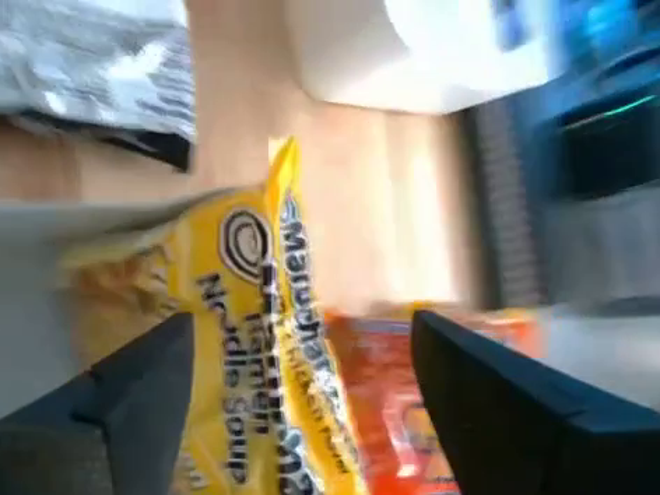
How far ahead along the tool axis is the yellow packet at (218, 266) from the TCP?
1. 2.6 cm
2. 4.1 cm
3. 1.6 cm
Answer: 2
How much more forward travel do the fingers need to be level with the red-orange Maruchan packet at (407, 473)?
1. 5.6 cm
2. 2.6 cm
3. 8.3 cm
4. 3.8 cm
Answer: 3
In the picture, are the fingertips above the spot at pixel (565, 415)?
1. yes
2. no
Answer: 1
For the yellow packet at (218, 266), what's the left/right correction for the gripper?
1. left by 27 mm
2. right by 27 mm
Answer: 1
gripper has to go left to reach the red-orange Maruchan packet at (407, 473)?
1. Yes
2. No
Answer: 2
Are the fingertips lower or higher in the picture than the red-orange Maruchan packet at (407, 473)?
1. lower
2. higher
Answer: 2
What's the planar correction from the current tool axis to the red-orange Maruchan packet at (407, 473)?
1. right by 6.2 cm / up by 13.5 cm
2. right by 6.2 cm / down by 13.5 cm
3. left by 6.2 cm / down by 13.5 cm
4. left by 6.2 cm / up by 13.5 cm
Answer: 2
